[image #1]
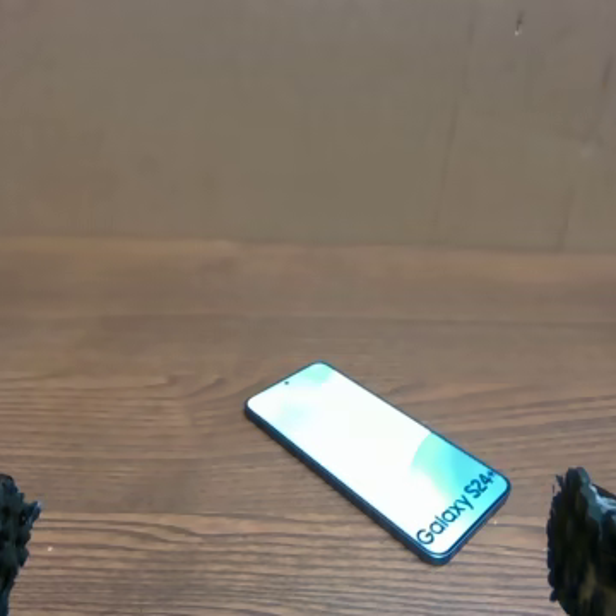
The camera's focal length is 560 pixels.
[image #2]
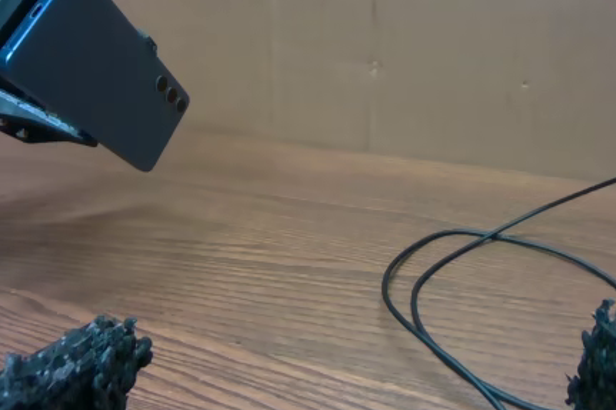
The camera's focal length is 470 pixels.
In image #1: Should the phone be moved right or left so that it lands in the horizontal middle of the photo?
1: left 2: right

1: left

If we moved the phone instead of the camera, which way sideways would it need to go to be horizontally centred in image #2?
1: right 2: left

1: right

